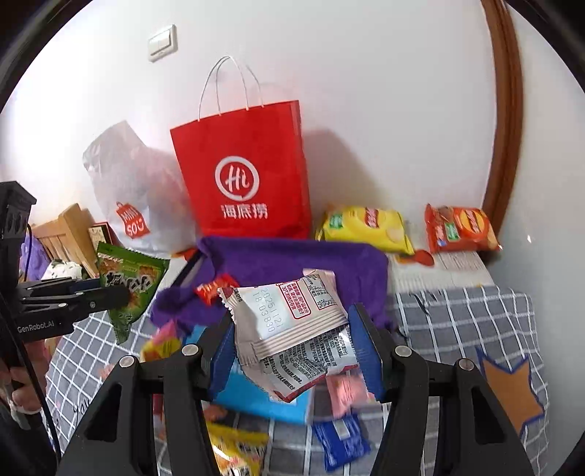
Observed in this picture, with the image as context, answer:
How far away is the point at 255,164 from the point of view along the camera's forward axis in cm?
34.6

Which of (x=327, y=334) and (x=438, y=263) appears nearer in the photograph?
(x=327, y=334)

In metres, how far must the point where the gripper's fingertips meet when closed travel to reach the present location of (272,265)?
0.281

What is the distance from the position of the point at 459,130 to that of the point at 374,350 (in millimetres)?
528

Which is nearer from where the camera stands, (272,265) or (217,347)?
(217,347)

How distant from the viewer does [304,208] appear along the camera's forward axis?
0.403 meters

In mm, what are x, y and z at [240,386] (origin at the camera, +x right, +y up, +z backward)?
(-56, -135, -187)

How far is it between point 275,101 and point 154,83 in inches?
13.10

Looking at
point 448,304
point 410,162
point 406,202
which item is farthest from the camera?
point 406,202

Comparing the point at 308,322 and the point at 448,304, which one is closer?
the point at 308,322

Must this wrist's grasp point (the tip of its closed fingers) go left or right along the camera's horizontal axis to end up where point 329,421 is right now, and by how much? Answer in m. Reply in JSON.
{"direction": "right", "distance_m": 0.034}

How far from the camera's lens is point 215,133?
318 mm

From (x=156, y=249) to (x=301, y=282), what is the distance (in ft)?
1.558

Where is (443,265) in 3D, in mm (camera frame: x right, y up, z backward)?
(284, -31, -371)

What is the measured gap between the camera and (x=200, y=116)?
419 mm

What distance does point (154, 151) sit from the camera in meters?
0.475

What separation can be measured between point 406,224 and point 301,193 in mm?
284

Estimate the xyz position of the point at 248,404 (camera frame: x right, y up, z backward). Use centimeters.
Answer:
(-4.6, -14.7, -17.5)

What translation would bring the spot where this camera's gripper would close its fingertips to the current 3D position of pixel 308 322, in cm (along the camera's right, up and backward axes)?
(0.5, 0.2, 2.6)

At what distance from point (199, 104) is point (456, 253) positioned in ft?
2.121

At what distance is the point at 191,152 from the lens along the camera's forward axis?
0.342 m

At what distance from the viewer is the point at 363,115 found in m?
0.386

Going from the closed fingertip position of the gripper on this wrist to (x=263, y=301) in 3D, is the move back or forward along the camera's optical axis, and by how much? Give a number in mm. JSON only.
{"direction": "back", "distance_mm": 22}

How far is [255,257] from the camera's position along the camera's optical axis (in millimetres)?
425

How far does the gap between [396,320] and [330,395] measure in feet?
0.465

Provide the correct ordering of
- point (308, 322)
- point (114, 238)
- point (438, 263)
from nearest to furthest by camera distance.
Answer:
point (308, 322) < point (438, 263) < point (114, 238)

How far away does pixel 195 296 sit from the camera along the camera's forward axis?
1.162ft
